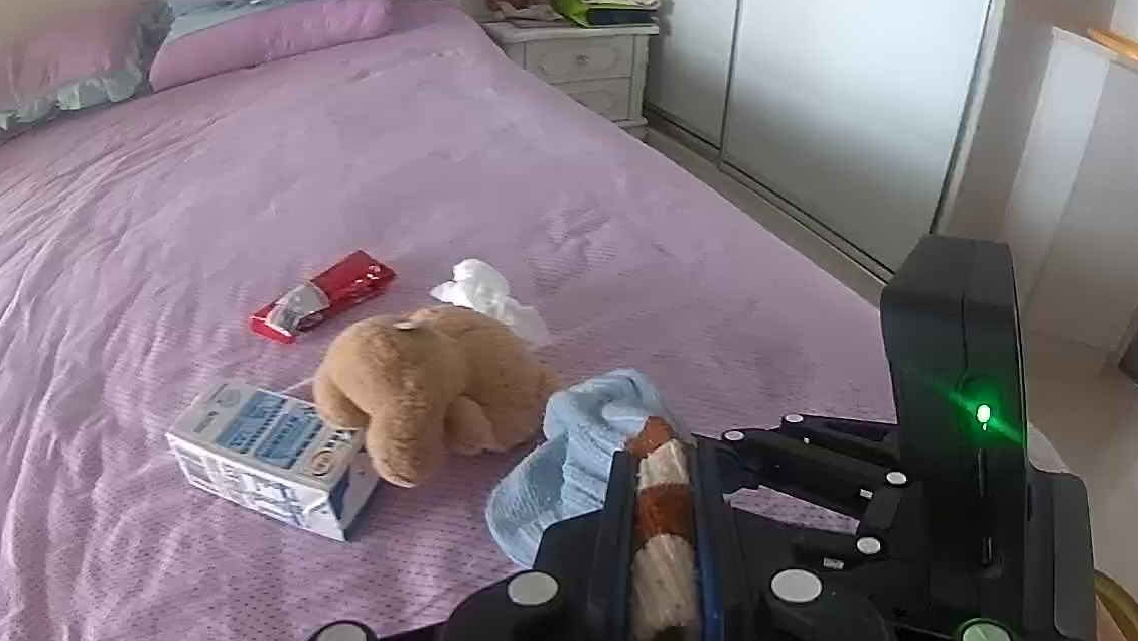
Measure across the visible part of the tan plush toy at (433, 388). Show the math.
Actual size ~ 6.3 cm
Edge pixels: (406, 316), (459, 454)
Apparent size = sqrt((459 - 406)**2 + (454 - 316)**2) = 148 px
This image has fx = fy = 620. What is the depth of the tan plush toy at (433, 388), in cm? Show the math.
Distance = focal length * actual size / apparent size = 620 * 6.3 / 148 = 26.4 cm
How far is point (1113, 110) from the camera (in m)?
0.912
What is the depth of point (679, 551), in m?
0.097
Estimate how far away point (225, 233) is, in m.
0.467
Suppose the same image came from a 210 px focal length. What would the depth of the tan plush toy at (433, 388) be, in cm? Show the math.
Distance = focal length * actual size / apparent size = 210 * 6.3 / 148 = 8.9 cm
